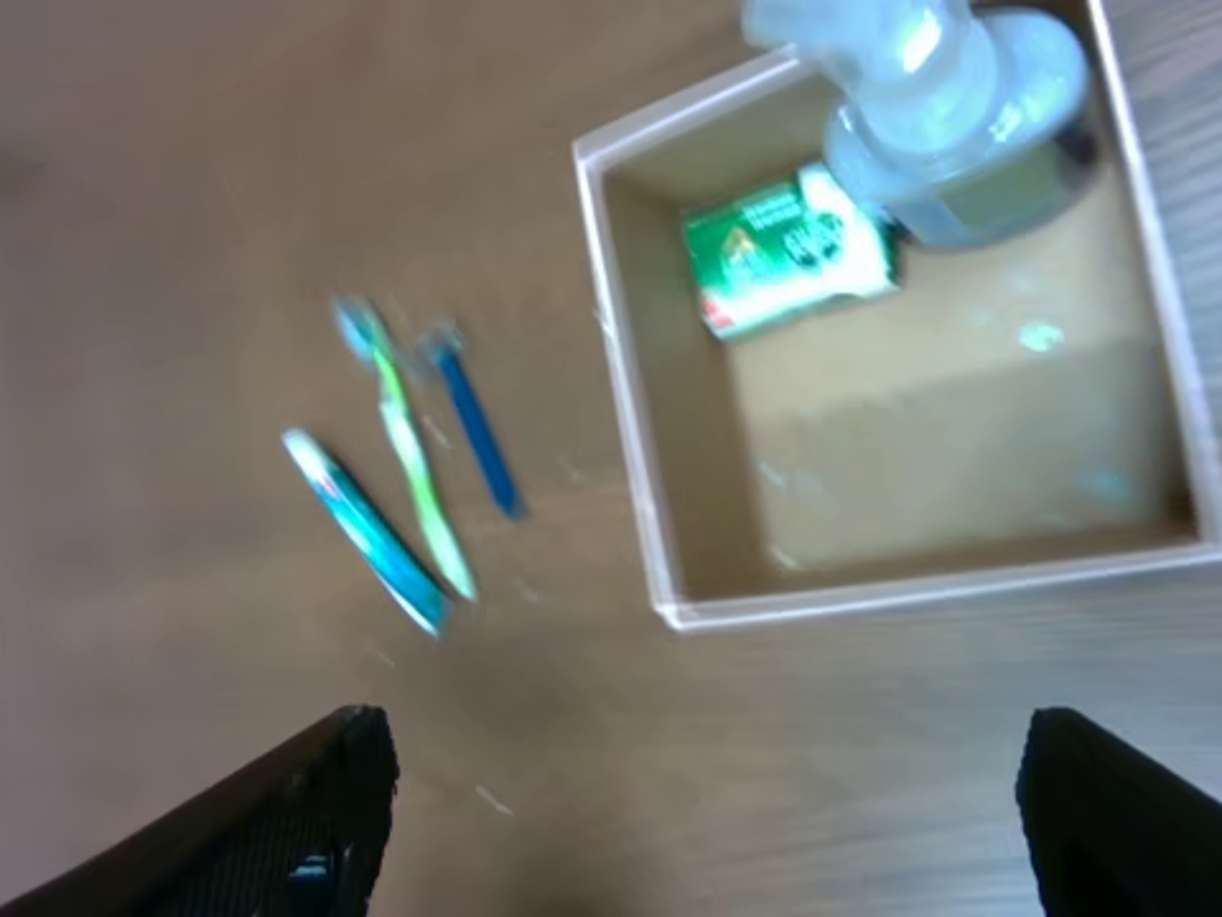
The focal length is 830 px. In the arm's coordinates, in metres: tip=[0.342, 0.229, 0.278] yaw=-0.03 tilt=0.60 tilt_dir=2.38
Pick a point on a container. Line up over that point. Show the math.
Container: pixel (935, 449)
Where the gripper would land: (1005, 513)
Gap right in the image ≈ -0.030 m
Gap up in the image ≈ 0.026 m
Image right, in the arm's axes = (cos(yaw), sin(yaw)) = (cos(-0.03), sin(-0.03)) = (1.000, -0.030)
Image up, in the arm's axes = (-sin(yaw), cos(yaw)) = (0.030, 1.000)
Move = gap right * image right + gap up * image up = -0.030 * (1.000, -0.030) + 0.026 * (0.030, 1.000) = (-0.029, 0.027) m
Goal = tip + move = (0.342, 0.229) + (-0.029, 0.027) = (0.313, 0.256) m
Length of the move = sqrt((-0.029)^2 + 0.027^2) = 0.040 m
Lined up before moving (within 0.02 m)? 0.040 >= 0.02, so no
